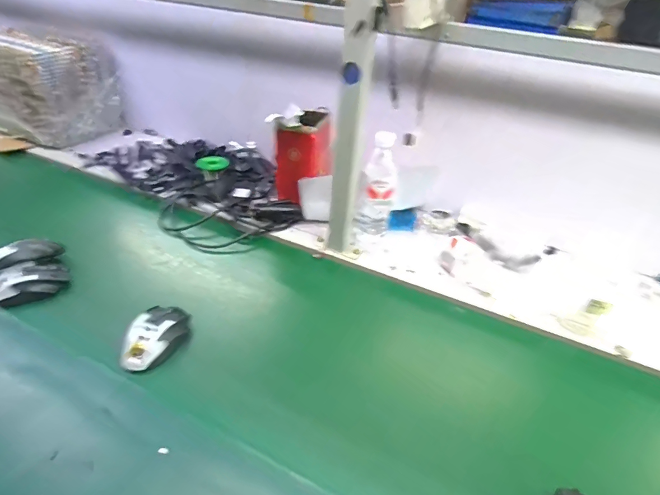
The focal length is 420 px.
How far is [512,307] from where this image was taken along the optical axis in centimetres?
73.9

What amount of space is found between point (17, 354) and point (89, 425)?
0.175 m

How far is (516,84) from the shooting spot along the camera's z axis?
2.914 ft

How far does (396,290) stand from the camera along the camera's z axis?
38.11 inches

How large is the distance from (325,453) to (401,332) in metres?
0.355

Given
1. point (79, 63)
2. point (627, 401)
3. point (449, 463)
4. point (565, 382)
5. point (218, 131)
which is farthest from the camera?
point (218, 131)

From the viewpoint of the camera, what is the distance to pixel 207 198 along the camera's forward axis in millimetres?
986

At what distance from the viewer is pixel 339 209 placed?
78.7 centimetres

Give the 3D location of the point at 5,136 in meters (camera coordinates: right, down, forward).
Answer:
(-0.882, -0.301, 1.137)

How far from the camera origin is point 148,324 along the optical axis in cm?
61.0

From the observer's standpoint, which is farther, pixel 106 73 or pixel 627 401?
pixel 106 73

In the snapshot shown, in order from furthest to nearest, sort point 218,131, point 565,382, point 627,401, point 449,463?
point 218,131 > point 449,463 > point 565,382 > point 627,401

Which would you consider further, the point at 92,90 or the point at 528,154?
the point at 92,90

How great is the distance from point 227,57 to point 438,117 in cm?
72.4

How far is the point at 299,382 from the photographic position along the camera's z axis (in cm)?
102.8

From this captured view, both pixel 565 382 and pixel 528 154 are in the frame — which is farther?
pixel 528 154

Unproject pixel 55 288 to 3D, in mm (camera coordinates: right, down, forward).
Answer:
(-471, 71, 718)

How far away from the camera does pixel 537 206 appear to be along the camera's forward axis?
0.996m

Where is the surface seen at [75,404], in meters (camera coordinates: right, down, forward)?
(-0.312, 0.192, 0.512)

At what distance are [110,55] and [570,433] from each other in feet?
4.874

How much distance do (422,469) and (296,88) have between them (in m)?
1.177

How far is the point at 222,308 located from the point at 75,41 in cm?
82.2

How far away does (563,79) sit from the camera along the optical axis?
0.865 m
